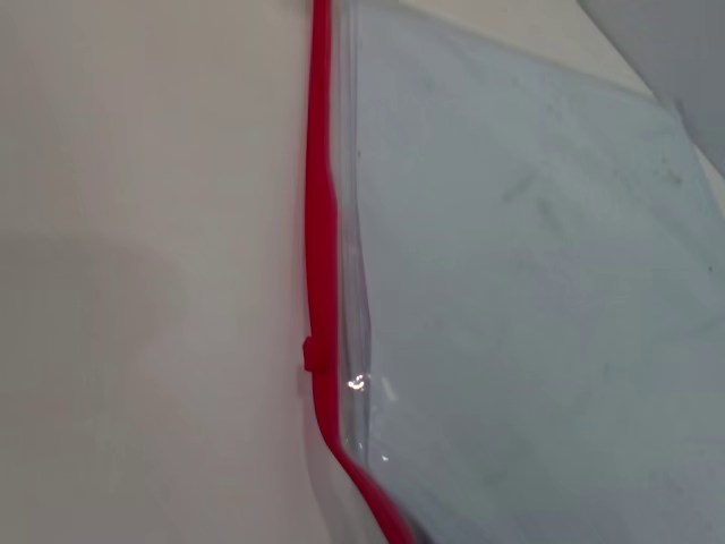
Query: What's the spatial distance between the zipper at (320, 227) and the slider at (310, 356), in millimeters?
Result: about 54 millimeters
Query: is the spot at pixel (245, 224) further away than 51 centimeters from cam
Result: no
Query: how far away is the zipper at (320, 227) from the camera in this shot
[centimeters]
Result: about 25.6 centimeters
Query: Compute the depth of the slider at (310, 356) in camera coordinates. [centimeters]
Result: about 22.6 centimeters
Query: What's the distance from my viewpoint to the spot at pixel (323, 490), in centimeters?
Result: about 20.5 centimeters
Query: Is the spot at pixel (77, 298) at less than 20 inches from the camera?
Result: yes
